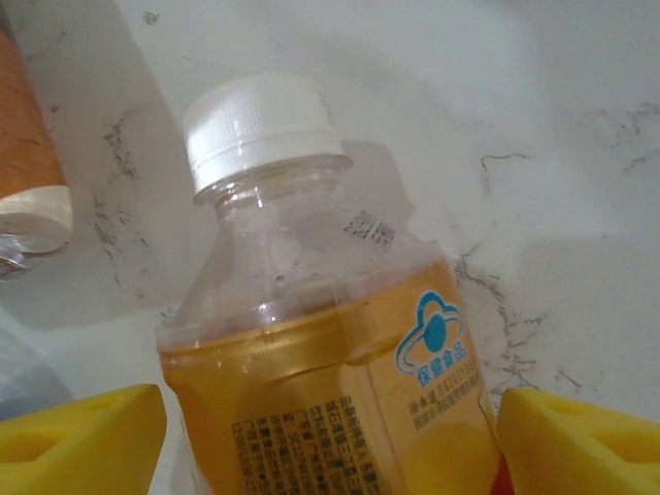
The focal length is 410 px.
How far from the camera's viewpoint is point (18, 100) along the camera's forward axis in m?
0.087

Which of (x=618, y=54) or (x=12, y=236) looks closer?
(x=12, y=236)

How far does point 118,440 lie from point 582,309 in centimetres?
11.9

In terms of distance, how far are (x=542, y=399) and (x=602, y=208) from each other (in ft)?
0.203

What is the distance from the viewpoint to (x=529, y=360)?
114mm

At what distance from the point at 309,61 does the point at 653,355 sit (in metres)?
0.127

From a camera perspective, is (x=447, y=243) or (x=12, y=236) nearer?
(x=12, y=236)

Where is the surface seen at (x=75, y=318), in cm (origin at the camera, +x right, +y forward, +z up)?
(-7.0, 11.0, -1.8)

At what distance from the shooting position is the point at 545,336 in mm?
114

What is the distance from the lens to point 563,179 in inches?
4.42

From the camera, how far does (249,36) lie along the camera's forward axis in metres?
0.108

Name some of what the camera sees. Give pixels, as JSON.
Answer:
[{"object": "white cap", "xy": [262, 126]}]

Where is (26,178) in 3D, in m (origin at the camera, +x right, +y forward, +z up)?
(-0.061, 0.080, 0.014)

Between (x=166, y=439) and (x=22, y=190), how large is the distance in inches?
2.92

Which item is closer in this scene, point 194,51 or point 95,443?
point 95,443

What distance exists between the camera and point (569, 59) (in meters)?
0.111

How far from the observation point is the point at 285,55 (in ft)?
0.357

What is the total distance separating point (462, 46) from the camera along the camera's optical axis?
0.110 m
